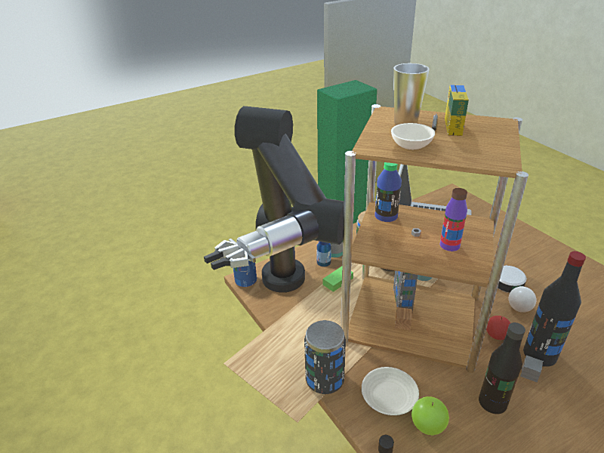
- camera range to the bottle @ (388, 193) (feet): 3.7
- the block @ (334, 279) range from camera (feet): 4.5
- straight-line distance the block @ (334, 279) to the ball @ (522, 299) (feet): 1.6
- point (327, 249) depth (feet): 4.7
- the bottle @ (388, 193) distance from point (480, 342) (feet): 1.3
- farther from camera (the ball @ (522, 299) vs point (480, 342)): ball @ (522, 299)
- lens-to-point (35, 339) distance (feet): 8.0
